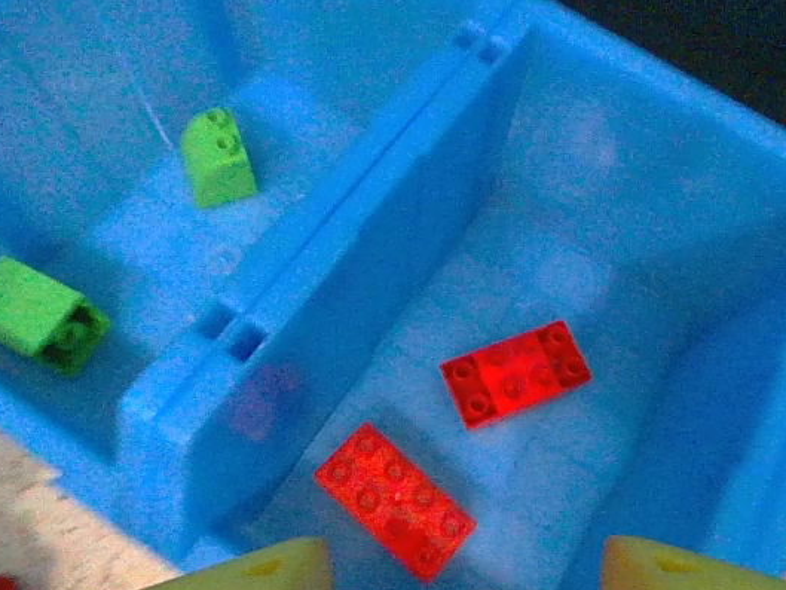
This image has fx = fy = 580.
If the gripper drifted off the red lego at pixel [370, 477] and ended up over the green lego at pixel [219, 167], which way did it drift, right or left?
left
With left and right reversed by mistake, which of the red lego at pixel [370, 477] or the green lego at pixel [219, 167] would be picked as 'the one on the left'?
the red lego
